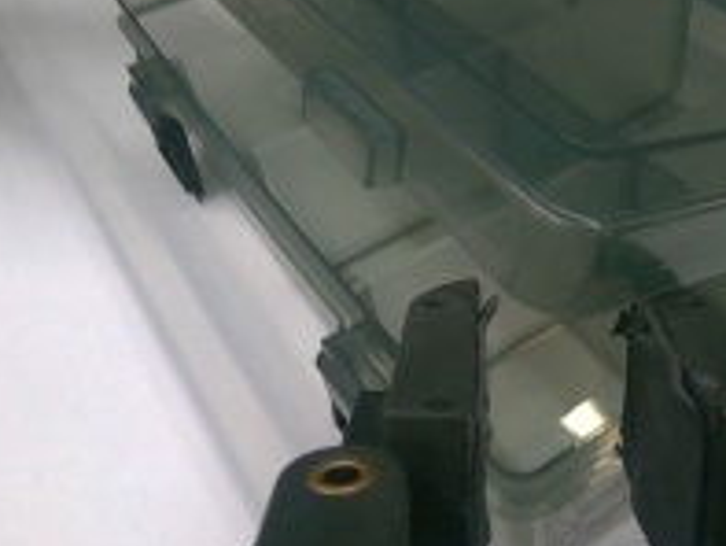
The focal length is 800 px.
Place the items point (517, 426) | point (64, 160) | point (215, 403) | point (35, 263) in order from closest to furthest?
1. point (517, 426)
2. point (215, 403)
3. point (35, 263)
4. point (64, 160)

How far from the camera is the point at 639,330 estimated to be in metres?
0.088

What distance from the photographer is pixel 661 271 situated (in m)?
0.088

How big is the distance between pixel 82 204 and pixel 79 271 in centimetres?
2.8

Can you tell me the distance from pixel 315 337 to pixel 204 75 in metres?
0.078

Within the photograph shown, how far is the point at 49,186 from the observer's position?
252mm

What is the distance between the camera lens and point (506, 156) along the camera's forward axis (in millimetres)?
90

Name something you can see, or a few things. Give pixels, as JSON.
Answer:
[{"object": "smoky box", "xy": [591, 130]}]

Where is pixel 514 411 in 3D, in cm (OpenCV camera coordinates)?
(3.1, 2.8, 16.2)

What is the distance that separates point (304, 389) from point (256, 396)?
0.011m

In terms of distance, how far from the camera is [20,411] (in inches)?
7.59

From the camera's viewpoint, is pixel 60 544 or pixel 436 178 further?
pixel 60 544

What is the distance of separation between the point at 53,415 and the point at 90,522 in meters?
0.031

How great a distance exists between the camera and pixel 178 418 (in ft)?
0.598

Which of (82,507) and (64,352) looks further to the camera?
(64,352)

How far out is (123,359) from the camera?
0.198 meters

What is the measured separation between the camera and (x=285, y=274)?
0.208 m

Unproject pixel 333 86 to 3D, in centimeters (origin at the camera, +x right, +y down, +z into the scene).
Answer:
(-0.4, -2.8, 12.3)
